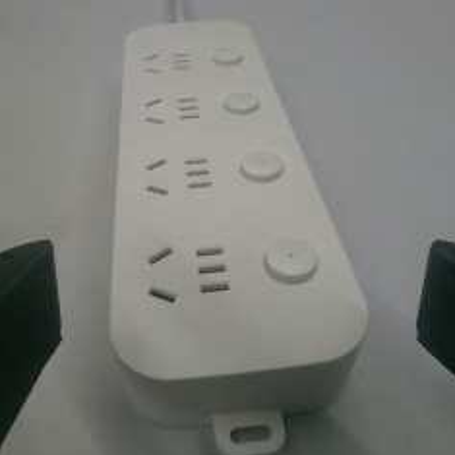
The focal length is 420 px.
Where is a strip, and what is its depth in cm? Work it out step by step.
Location: (227, 223)
Opposite edges: (113, 241), (339, 241)
Span in the image = 339 - 113 = 226 px
Actual span ≈ 6.7 cm
Distance from the camera = focal length * actual span / span in the image = 420 * 6.7 / 226 = 12.5 cm
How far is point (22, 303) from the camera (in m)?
0.07
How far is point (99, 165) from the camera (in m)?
0.20
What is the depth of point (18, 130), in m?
0.22
